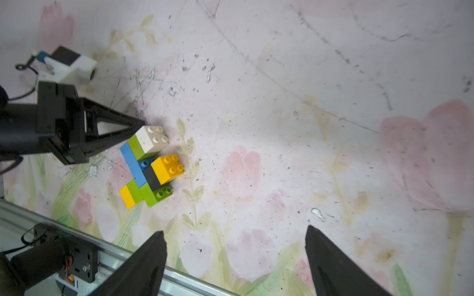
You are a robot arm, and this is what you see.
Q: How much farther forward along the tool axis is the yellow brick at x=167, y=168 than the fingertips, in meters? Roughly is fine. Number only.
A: 0.13
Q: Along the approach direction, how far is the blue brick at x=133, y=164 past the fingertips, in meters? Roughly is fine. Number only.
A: 0.14
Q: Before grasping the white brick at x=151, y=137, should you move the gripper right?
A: no
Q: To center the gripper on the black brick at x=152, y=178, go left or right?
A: left
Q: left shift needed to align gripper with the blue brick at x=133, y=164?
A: yes
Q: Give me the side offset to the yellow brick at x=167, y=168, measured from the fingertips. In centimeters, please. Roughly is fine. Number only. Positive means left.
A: +9
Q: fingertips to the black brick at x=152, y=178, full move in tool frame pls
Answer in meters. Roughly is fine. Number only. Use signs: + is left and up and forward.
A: (+0.12, -0.06, +0.13)
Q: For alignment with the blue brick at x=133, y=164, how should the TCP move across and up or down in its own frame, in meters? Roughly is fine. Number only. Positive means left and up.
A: (+0.15, -0.04)
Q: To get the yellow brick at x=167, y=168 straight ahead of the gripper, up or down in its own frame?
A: down
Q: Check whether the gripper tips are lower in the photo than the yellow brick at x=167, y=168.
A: yes
